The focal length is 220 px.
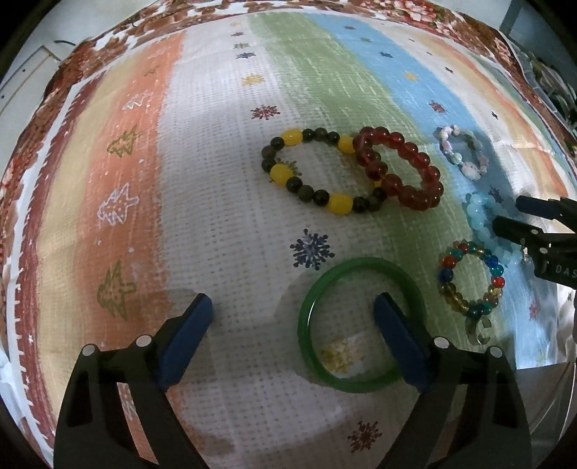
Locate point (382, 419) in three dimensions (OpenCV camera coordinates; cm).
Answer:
(5.1, 10.4, 8.7)

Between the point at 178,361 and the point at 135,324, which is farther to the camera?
the point at 135,324

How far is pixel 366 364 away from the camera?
0.325ft

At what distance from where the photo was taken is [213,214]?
0.411 ft

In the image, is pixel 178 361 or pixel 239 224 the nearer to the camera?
pixel 178 361

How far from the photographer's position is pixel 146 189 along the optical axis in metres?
0.131

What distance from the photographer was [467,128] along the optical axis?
0.548 ft

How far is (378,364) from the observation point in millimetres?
99

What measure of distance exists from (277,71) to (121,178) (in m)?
0.178

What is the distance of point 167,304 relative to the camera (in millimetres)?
106

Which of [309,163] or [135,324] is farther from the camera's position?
[309,163]

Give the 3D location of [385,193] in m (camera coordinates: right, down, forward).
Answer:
(0.058, -0.028, 0.129)

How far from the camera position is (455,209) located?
13.3cm

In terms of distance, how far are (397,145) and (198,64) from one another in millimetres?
242

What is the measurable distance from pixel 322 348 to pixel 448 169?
16.7cm

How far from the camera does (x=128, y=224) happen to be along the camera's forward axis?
0.122 meters

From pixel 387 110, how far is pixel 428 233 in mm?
120

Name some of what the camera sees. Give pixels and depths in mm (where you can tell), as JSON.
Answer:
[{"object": "green bangle", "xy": [361, 321]}, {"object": "striped cloth", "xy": [216, 202], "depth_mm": 128}, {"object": "red bead bracelet", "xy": [399, 168]}, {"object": "yellow-and-dark bead bracelet", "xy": [307, 170]}]
